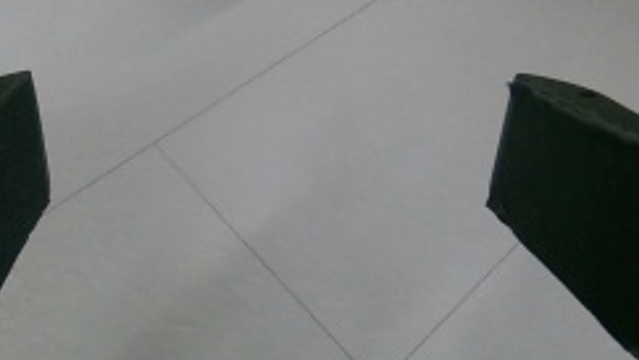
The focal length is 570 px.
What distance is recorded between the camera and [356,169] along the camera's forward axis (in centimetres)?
17.7

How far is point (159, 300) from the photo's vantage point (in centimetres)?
14.7

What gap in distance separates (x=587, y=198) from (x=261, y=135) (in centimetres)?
11.0

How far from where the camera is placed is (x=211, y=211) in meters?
0.162

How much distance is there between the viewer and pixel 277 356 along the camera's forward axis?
145 mm

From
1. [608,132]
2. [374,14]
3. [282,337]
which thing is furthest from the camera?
[374,14]

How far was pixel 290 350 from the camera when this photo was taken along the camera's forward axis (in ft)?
0.482

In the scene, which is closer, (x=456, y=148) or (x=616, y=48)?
(x=456, y=148)

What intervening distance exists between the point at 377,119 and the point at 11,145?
123 millimetres

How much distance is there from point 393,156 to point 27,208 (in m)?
0.115

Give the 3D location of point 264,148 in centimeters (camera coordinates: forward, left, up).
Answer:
(17.6, 1.8, 1.0)

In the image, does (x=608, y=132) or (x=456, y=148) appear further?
(x=456, y=148)

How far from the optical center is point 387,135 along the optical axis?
0.186m

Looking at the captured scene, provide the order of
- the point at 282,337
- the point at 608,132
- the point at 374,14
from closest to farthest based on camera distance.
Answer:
the point at 608,132 → the point at 282,337 → the point at 374,14

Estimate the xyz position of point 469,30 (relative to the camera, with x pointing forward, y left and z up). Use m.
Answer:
(0.215, -0.053, 0.054)

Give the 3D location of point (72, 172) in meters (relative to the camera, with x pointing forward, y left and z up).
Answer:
(0.161, 0.073, 0.002)

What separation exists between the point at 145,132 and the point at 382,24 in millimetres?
95

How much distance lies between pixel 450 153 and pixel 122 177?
0.101 m

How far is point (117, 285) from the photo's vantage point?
14.7 centimetres

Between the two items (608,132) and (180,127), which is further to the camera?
(180,127)

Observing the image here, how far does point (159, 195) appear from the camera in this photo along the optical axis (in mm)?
162

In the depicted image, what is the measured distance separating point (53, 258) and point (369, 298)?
0.086 meters

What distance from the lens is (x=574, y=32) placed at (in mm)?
222
